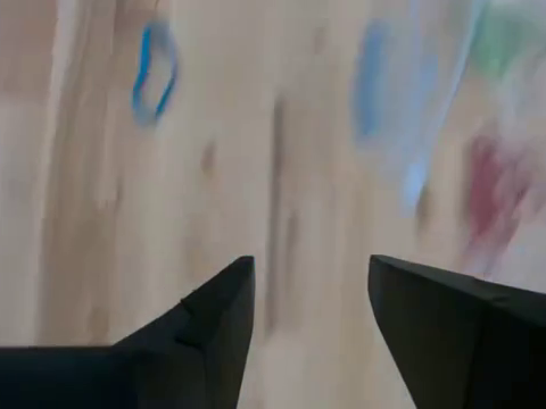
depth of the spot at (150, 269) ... 28.5 cm
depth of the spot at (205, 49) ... 31.1 cm
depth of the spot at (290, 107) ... 31.6 cm
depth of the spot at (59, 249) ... 27.7 cm
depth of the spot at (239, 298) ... 7.8 cm
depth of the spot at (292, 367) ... 29.2 cm
